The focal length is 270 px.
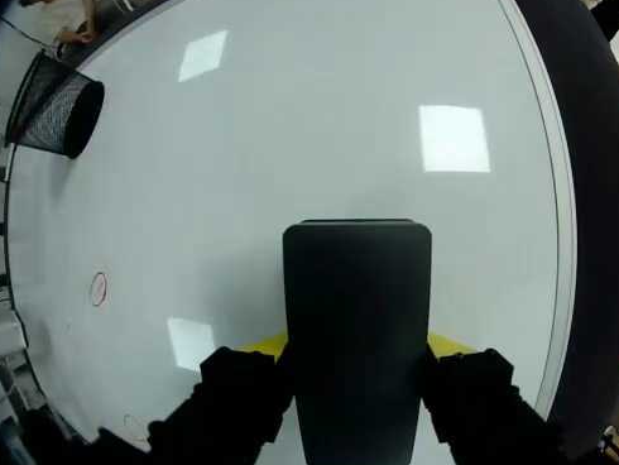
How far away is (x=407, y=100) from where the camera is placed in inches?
4.76

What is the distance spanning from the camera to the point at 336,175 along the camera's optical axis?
129 mm

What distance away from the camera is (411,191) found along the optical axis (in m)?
0.121

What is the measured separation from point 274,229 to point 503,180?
0.123 meters

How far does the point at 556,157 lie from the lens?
0.100 meters

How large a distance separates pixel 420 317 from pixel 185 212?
0.450 feet

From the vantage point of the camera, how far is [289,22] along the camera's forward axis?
0.136 m

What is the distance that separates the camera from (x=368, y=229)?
0.263 ft

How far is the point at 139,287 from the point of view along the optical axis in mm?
159

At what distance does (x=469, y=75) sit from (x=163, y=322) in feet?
0.806

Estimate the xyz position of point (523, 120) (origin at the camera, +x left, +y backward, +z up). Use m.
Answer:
(-0.119, -0.105, 0.066)

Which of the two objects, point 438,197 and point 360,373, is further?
point 438,197

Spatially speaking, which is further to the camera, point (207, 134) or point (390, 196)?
point (207, 134)

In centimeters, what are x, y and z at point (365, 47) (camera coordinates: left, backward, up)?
(-2.8, -12.6, 10.8)

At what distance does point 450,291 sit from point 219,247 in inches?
4.90

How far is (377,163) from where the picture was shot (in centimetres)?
12.4

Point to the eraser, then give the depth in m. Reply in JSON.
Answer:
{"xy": [358, 308], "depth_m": 0.081}

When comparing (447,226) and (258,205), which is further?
(258,205)
